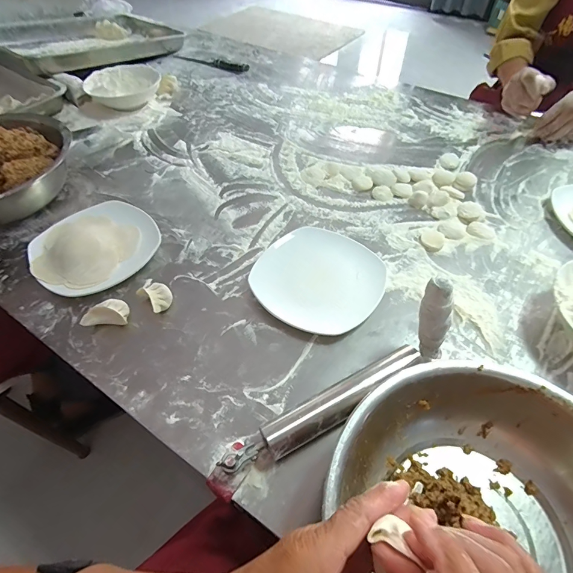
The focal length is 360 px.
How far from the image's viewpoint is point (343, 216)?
619 mm

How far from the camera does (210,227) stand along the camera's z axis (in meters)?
0.599

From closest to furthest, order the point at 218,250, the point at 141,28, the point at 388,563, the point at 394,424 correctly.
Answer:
the point at 388,563 → the point at 394,424 → the point at 218,250 → the point at 141,28

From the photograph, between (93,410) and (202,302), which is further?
(93,410)

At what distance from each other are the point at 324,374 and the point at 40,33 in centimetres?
126.9

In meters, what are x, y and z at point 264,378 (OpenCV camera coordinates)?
(-0.027, 0.112, 0.438)

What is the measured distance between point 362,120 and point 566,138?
1.363ft

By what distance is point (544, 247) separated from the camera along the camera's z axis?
565mm

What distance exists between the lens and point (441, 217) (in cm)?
60.6

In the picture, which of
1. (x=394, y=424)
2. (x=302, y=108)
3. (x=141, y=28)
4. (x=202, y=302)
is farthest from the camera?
(x=141, y=28)

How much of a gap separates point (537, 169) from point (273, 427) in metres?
0.705

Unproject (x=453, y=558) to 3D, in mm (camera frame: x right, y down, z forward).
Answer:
(78, 127, 168)

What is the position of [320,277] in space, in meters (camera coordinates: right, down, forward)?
(0.050, -0.014, 0.522)

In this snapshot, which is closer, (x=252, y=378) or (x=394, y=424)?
(x=394, y=424)

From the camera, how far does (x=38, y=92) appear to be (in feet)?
2.827

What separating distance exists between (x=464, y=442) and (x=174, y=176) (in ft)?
2.079

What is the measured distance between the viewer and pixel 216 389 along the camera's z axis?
1.413ft

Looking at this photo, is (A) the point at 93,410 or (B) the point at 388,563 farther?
(A) the point at 93,410

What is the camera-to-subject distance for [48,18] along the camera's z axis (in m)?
1.047

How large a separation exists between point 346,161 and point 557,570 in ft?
2.130

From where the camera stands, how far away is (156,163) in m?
0.717

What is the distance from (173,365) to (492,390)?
36.1 centimetres

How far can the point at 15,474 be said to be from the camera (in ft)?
3.442
